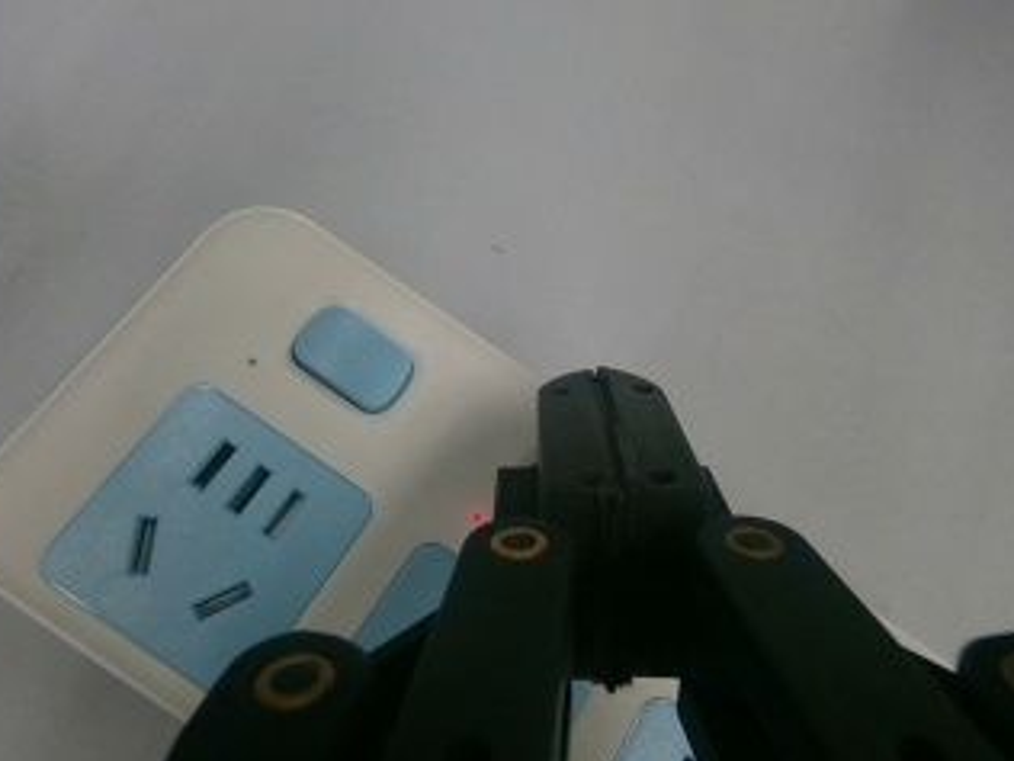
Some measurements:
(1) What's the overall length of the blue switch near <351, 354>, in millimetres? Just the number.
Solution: 19
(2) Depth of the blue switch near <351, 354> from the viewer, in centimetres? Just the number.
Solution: 11.1
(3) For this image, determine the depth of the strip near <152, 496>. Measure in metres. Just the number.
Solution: 0.102
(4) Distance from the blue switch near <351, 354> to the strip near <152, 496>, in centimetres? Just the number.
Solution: 3.6
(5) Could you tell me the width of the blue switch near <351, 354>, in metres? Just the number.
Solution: 0.012
